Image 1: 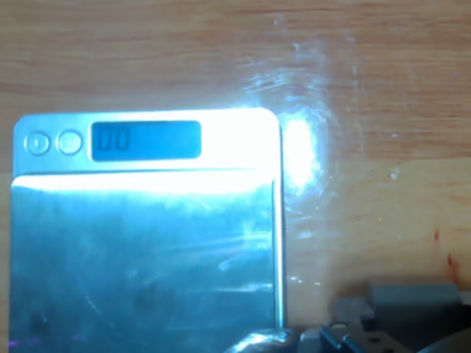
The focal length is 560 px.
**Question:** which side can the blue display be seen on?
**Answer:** left

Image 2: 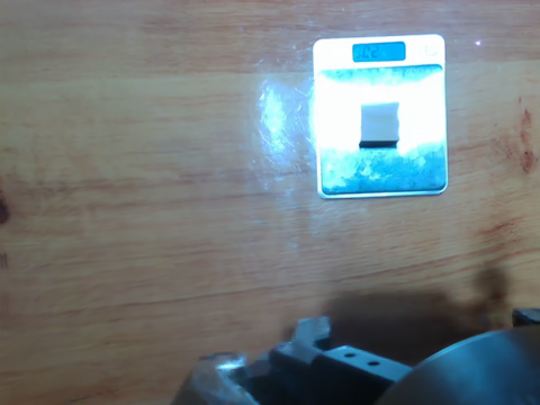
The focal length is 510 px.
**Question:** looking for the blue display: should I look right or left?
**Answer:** right

